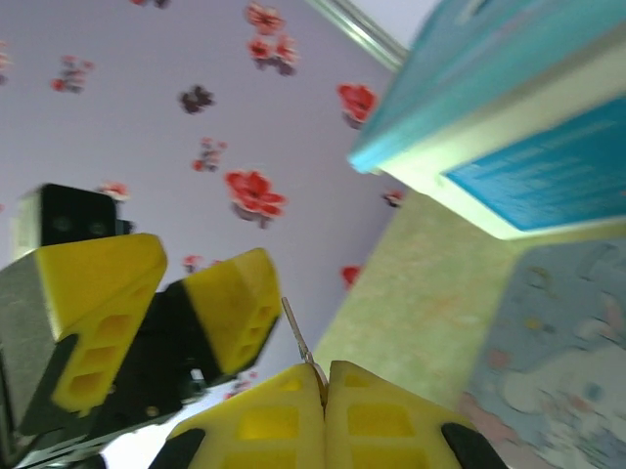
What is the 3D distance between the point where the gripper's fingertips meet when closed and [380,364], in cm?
38.3

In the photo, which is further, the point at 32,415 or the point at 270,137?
the point at 270,137

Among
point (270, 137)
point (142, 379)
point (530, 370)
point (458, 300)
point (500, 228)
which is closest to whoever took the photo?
point (142, 379)

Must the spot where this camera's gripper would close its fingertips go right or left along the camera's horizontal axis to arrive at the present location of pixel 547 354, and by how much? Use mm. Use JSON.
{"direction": "right", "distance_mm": 119}

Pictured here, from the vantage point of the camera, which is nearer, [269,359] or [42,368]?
[42,368]

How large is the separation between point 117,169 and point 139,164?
34 mm

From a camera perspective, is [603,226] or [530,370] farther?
[603,226]

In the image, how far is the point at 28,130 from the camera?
59.1cm

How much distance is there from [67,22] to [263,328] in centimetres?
68.3

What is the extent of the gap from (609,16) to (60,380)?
0.791ft

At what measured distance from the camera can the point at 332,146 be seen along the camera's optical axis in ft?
2.40

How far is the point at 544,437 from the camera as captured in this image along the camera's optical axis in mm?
174

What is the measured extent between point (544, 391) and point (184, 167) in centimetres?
61.0

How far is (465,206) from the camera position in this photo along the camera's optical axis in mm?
353

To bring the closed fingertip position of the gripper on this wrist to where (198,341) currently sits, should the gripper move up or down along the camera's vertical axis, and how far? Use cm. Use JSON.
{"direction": "down", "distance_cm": 1.9}

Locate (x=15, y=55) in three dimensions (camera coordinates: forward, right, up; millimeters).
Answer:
(588, -468, 281)

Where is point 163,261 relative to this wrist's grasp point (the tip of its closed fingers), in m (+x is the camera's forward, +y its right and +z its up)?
(0.035, -0.053, 0.028)

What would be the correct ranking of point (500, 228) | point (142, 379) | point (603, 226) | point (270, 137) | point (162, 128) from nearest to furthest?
1. point (142, 379)
2. point (603, 226)
3. point (500, 228)
4. point (162, 128)
5. point (270, 137)

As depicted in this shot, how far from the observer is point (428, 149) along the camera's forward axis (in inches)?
11.54

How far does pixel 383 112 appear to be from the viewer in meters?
0.36

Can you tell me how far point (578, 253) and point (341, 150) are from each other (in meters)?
0.56

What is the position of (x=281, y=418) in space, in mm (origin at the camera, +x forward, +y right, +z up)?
(72, -7, -35)

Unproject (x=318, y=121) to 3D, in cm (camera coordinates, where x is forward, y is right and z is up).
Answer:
(72.4, 0.5, 21.6)

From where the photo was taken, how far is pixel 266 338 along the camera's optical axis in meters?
0.20

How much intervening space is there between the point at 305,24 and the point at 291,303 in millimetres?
527

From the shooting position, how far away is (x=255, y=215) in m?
0.69

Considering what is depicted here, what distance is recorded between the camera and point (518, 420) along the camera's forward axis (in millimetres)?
189
